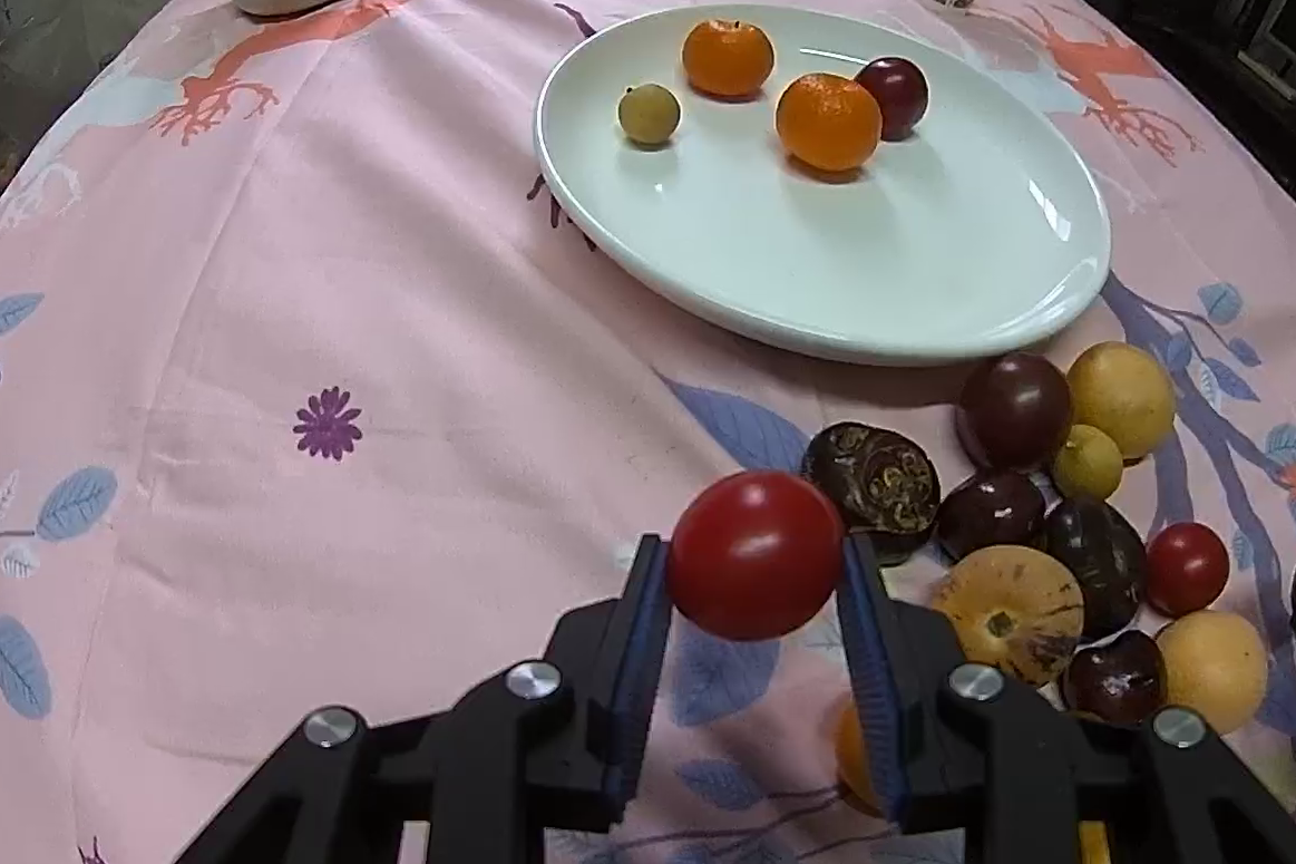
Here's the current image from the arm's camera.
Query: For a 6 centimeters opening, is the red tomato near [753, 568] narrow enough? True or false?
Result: True.
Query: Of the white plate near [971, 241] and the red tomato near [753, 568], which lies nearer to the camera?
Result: The red tomato.
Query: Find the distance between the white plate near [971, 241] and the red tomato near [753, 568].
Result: 0.223 meters.
